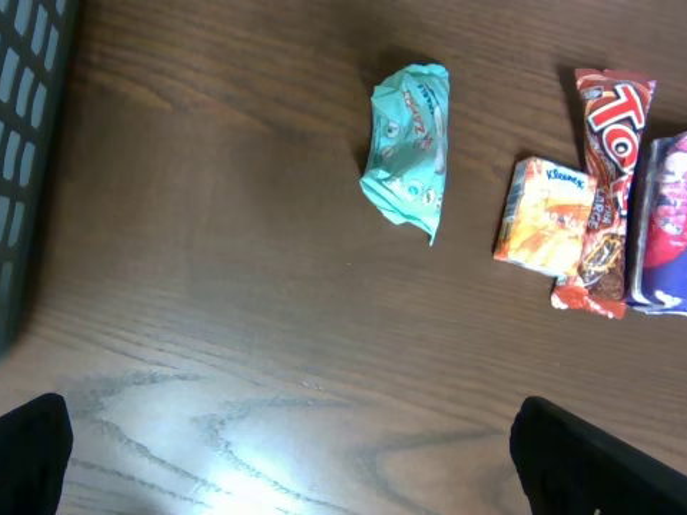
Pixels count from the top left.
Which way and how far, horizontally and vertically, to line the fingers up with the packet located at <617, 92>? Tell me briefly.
22.3 cm to the right and 3.6 cm up, roughly.
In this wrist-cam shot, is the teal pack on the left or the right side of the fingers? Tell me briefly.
It's right for the teal pack.
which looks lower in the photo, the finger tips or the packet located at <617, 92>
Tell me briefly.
The finger tips are lower in the photo.
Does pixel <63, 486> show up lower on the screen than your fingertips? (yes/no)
Yes.
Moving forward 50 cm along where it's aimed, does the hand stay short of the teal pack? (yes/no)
no
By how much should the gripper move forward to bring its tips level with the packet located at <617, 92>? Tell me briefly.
I'd say 25.9 cm.
